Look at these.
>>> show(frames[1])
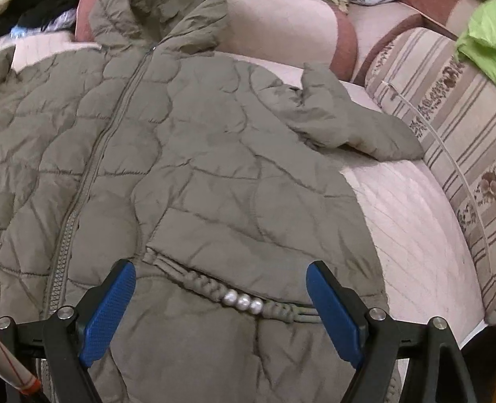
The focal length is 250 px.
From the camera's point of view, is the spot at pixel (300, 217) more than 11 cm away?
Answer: Yes
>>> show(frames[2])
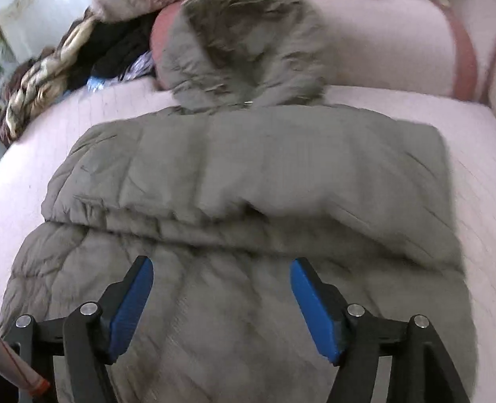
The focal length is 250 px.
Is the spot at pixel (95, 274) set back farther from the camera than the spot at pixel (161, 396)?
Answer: Yes
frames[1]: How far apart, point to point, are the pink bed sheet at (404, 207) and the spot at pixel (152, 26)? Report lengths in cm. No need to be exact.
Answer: 59 cm
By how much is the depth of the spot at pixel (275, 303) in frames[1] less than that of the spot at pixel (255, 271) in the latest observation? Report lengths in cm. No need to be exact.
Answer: 4 cm
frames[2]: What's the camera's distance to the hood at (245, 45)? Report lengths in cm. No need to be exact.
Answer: 37 cm
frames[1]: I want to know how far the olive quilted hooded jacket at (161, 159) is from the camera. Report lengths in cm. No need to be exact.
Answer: 21 cm
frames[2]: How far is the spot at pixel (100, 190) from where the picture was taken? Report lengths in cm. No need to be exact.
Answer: 22 cm
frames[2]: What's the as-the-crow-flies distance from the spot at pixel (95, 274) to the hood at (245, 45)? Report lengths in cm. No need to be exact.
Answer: 41 cm
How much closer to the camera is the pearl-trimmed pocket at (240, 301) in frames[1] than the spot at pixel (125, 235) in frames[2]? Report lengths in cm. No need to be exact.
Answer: 8 cm
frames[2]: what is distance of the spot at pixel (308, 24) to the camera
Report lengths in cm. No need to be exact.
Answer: 28 cm
